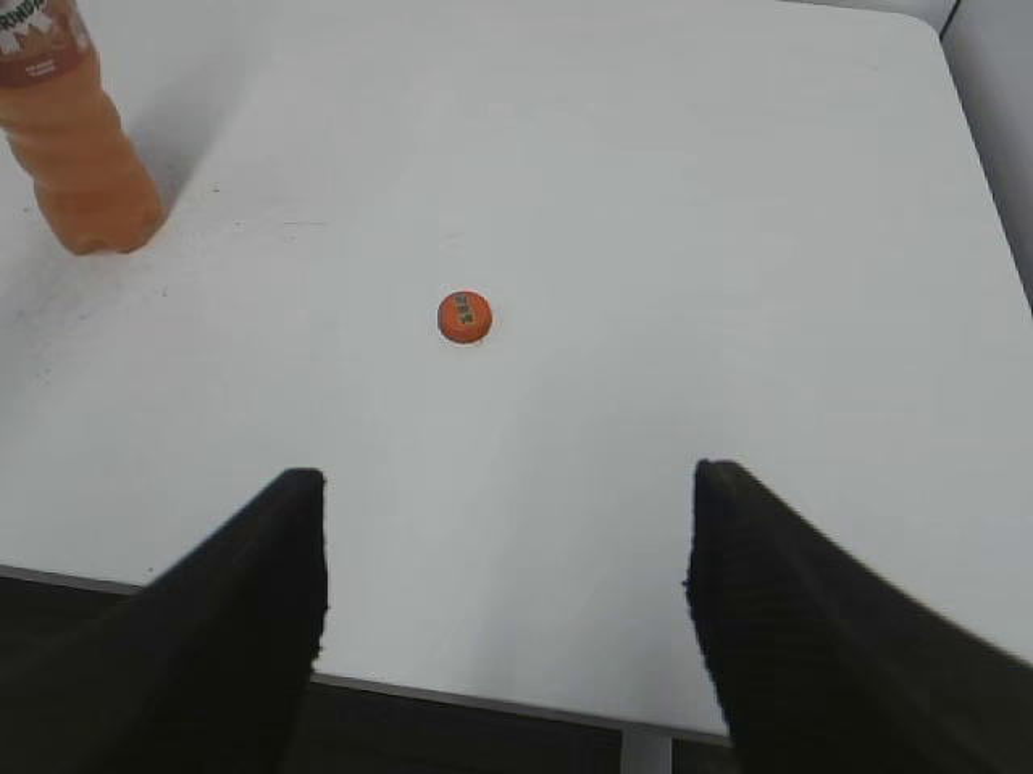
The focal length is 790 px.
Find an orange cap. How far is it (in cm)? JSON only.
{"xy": [464, 313], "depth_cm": 42.0}
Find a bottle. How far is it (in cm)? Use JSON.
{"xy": [99, 197], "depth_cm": 42.6}
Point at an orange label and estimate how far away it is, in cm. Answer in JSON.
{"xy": [44, 41], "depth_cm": 36.0}
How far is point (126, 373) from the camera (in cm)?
39.8
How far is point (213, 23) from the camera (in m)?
0.577
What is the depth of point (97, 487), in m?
0.361
